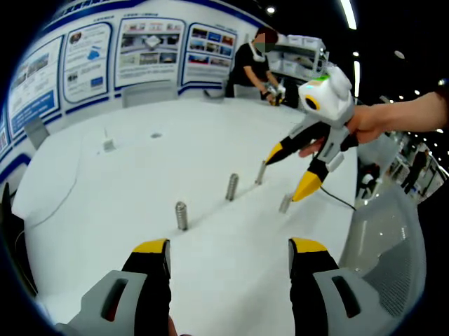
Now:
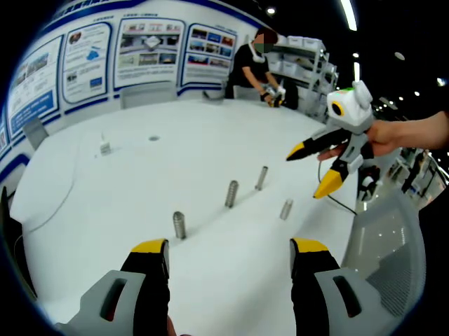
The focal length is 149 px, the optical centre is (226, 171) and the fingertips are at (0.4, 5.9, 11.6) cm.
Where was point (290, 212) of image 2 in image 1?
[289, 206]
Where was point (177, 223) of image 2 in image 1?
[180, 214]
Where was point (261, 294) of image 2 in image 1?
[261, 292]
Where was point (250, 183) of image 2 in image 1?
[250, 177]
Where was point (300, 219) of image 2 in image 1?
[300, 213]
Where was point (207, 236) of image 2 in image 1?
[208, 230]
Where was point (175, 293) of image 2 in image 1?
[176, 292]
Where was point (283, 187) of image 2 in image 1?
[282, 181]
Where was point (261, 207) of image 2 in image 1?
[261, 201]
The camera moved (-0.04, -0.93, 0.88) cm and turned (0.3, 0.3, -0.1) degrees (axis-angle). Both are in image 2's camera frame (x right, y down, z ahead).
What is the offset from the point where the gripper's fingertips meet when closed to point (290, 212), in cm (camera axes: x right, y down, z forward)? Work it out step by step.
Match in image 1: (289, 206)
Lens distortion: small
With the camera's turn undone = (289, 206) rotated by (-0.3, -0.3, 0.1) degrees = (288, 207)
Disparity in y = 207 − 212 = -5 px, too small to triangulate
Depth by eye ≈ 27.7 cm
Right of the camera ≈ 13.0 cm
Down from the camera ≈ 8.5 cm
Offset = (right, down, depth) − fingertips = (13.0, 8.5, 27.7) − (0.4, 5.9, 11.6) = (12.6, 2.6, 16.1) cm
Would closing now pinch that exact spot? no
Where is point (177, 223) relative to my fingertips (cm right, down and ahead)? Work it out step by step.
Match in image 1: (180, 214)
Lens distortion: small
With the camera's turn undone = (180, 214) rotated by (-0.3, -0.3, 0.1) degrees = (179, 215)
Disparity in y = 215 − 223 = -8 px, too small to triangulate
Depth by eye ≈ 17.5 cm
Right of the camera ≈ -6.3 cm
Down from the camera ≈ 6.7 cm
Offset = (right, down, depth) − fingertips = (-6.3, 6.7, 17.5) − (0.4, 5.9, 11.6) = (-6.7, 0.8, 5.9) cm
Would closing now pinch that exact spot? no
